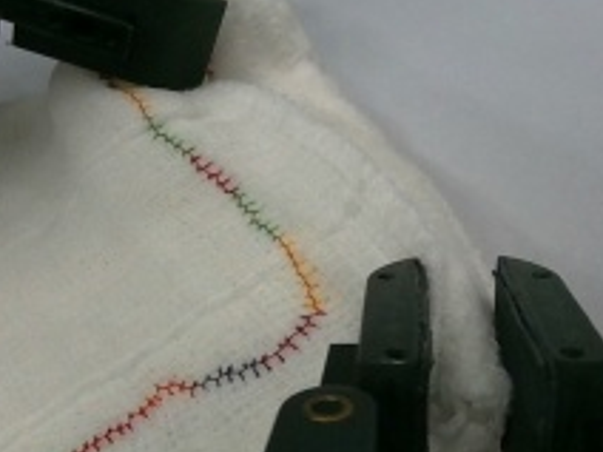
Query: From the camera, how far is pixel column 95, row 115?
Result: Close to 16.5 cm.
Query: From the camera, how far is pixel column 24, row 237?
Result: Close to 16.6 cm.
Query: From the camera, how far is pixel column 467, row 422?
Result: Close to 8.5 cm.
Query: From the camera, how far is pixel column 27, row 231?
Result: Close to 16.7 cm.
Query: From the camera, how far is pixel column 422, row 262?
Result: Close to 9.9 cm.
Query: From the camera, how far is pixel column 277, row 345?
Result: Close to 10.4 cm.
